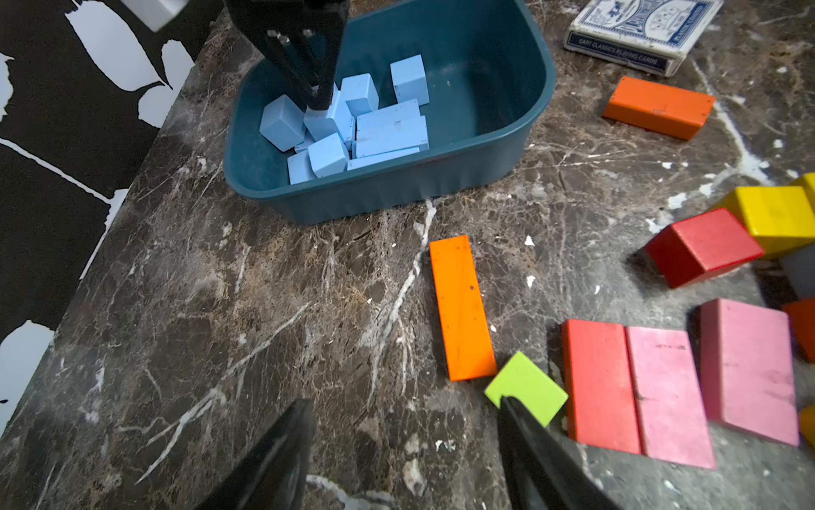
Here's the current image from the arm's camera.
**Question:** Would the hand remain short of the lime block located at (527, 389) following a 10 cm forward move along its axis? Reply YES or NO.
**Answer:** NO.

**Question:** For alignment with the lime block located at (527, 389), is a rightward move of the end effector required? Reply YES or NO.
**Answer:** YES.

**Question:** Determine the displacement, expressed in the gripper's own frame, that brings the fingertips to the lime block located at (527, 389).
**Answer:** 6.6 cm to the right, 4.2 cm down and 4.0 cm forward.

